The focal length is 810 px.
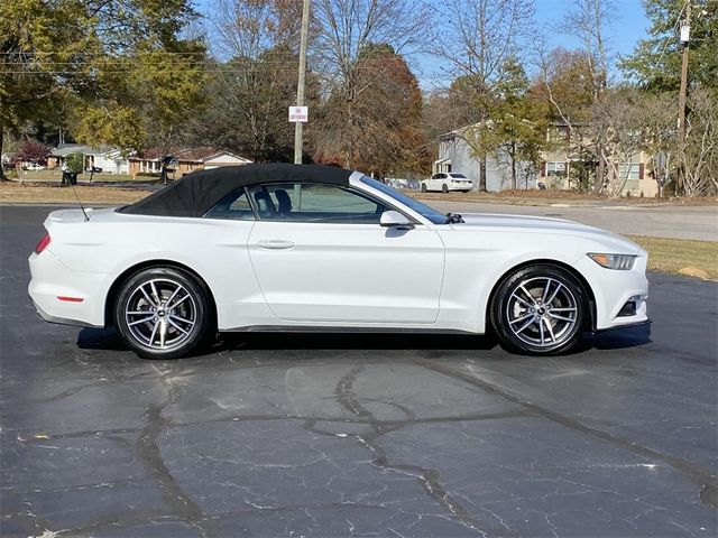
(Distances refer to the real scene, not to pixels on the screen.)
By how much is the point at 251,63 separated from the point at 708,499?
62017mm

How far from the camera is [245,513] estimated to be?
3.54 meters

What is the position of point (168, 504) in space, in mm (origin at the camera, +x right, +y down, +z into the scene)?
(-856, 1063, 3629)

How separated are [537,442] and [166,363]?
305cm

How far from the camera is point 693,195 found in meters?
42.8

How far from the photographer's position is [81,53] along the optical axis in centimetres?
3866

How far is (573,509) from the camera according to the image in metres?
3.60

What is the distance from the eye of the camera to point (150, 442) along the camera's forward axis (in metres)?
4.46

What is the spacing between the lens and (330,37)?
166 feet

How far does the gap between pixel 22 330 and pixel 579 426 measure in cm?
517

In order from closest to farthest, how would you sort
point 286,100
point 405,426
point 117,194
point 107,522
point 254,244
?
point 107,522, point 405,426, point 254,244, point 117,194, point 286,100

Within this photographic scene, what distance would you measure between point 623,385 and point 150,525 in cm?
361

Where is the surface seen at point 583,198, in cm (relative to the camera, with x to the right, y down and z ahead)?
(1271, -396, 4556)

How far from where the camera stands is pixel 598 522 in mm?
3467

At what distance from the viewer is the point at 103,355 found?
6527mm

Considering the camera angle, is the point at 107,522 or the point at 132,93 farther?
the point at 132,93

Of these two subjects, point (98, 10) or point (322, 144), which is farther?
point (322, 144)

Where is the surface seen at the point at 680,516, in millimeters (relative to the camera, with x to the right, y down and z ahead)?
(1418, 1091, 3557)

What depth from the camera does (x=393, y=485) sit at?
152 inches

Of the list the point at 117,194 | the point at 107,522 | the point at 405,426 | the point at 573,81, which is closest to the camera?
the point at 107,522

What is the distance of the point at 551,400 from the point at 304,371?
1.82 m

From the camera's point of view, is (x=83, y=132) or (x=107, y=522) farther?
(x=83, y=132)

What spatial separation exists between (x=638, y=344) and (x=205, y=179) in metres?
3.97
